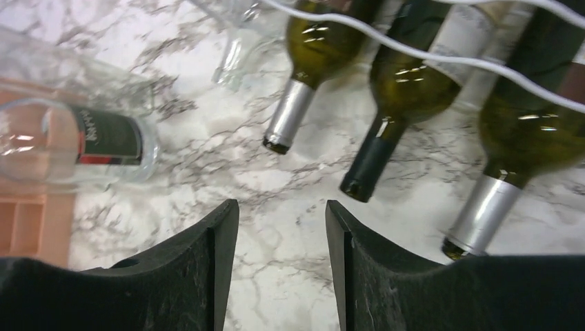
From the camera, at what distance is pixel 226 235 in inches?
4.73

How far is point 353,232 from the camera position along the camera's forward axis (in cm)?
9.9

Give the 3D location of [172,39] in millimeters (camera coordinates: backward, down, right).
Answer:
(-412, -177, -168)

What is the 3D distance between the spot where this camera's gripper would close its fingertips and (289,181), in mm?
187

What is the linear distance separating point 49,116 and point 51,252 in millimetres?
289

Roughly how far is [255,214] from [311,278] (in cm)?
9.6

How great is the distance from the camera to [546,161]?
0.640 ft

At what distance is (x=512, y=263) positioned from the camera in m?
0.034

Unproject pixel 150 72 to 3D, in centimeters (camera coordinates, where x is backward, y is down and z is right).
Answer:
(-42.8, -13.6, -20.7)

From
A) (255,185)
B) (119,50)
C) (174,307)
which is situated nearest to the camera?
(174,307)

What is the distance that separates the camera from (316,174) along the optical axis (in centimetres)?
32.4

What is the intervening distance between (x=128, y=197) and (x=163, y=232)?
8.4cm

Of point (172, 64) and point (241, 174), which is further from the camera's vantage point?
point (172, 64)

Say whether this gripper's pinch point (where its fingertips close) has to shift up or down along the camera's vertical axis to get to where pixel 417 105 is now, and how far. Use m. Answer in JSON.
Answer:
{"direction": "up", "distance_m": 0.066}

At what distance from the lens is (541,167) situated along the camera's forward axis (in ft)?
0.651

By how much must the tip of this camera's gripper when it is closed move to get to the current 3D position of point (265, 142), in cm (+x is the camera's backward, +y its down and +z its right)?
(-13.6, -4.3, -2.2)

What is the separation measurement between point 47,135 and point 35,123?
0.014 meters

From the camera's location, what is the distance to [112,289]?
1.82 inches

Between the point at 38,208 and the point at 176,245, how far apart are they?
1.714ft

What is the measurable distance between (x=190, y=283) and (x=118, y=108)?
459mm

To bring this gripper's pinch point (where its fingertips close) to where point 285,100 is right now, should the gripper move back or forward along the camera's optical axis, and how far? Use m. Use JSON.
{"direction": "forward", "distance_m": 0.129}

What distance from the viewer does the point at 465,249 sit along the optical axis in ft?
0.716

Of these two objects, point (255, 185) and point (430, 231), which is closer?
point (430, 231)

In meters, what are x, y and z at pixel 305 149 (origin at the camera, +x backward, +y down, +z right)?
(-0.330, -0.019, 0.012)

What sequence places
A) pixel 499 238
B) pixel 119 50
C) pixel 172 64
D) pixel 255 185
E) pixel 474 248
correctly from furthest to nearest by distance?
1. pixel 119 50
2. pixel 172 64
3. pixel 255 185
4. pixel 499 238
5. pixel 474 248

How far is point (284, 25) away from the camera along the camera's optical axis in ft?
1.078

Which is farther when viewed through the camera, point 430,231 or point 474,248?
point 430,231
